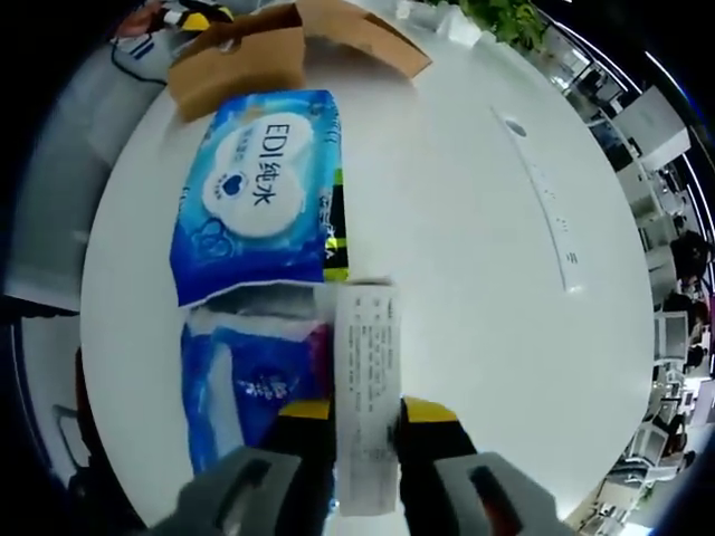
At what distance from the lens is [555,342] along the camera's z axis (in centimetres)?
18.2

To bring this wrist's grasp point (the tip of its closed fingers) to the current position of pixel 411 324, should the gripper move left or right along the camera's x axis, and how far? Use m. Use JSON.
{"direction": "right", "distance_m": 0.019}

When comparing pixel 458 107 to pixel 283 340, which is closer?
pixel 283 340

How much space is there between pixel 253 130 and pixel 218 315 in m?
0.136

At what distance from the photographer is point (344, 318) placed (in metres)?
0.101

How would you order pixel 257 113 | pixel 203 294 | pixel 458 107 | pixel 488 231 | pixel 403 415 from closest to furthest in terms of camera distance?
pixel 403 415 < pixel 203 294 < pixel 257 113 < pixel 488 231 < pixel 458 107

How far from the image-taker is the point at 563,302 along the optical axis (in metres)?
0.193

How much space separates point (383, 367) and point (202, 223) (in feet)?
0.447

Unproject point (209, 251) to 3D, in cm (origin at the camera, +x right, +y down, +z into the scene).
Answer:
(-9.5, -2.1, 11.8)

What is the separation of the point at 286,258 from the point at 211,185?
0.080 m

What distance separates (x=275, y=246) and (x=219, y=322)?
52 millimetres

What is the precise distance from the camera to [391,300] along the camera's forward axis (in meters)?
0.102

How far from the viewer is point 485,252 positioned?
18.4 cm

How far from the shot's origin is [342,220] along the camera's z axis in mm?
163

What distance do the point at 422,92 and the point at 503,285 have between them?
0.865ft

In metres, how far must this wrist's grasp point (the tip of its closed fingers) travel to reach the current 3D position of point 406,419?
0.043

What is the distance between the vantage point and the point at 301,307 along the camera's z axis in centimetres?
15.1

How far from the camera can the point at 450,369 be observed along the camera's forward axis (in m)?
0.160

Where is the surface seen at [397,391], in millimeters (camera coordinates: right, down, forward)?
(12, 44, 93)

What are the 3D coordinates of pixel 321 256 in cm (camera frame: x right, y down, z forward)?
(-2.6, -1.7, 12.6)

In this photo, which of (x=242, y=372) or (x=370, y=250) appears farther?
(x=370, y=250)

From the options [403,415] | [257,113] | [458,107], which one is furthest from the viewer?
[458,107]

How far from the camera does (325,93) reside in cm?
14.5

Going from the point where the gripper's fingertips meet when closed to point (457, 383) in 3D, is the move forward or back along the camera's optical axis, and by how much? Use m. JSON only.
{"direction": "forward", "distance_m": 0.031}

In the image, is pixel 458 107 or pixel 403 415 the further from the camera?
pixel 458 107

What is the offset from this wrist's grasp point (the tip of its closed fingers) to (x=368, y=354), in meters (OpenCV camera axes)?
(-0.011, -0.027, -0.030)

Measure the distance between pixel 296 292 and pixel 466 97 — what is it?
35.5 centimetres
